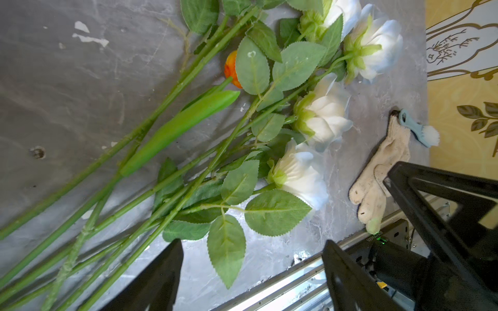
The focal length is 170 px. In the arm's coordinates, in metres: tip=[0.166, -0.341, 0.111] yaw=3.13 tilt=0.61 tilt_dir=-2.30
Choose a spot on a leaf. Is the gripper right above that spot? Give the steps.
Leaf: pixel (226, 247)
Where the gripper would land: (212, 202)
Offset right in the picture ≈ 0.005 m
Offset up in the picture ≈ -0.030 m
Picture right, in the arm's axes = (cos(yaw), sin(yaw)) = (cos(3.13), sin(3.13)) = (-1.000, 0.012)
Picture up, in the arm's axes = (-sin(yaw), cos(yaw)) = (-0.012, -1.000)
Move = offset right × picture right + offset up × picture up = 0.005 × (-1.000, 0.012) + (-0.030) × (-0.012, -1.000) = (-0.005, 0.030) m
Goal = tip + move = (0.166, -0.341) + (-0.005, 0.030) = (0.161, -0.311) m
Distance to move = √((-0.005)² + 0.030²) = 0.030 m
Lined up (within 0.02 m)? 0.030 ≥ 0.02, so no
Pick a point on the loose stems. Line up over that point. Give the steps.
Loose stems: pixel (129, 136)
Where the gripper would land: (212, 202)
Offset right in the picture ≈ -0.071 m
Offset up in the picture ≈ 0.061 m
Picture right, in the arm's axes = (cos(yaw), sin(yaw)) = (cos(3.13), sin(3.13)) = (-1.000, 0.012)
Picture up, in the arm's axes = (-sin(yaw), cos(yaw)) = (-0.012, -1.000)
Move = offset right × picture right + offset up × picture up = -0.071 × (-1.000, 0.012) + 0.061 × (-0.012, -1.000) = (0.070, -0.062) m
Goal = tip + move = (0.166, -0.341) + (0.070, -0.062) = (0.236, -0.403) m
Distance to move = √(0.070² + (-0.062)²) = 0.094 m
Lined up already (within 0.02 m)? 0.094 ≥ 0.02, so no
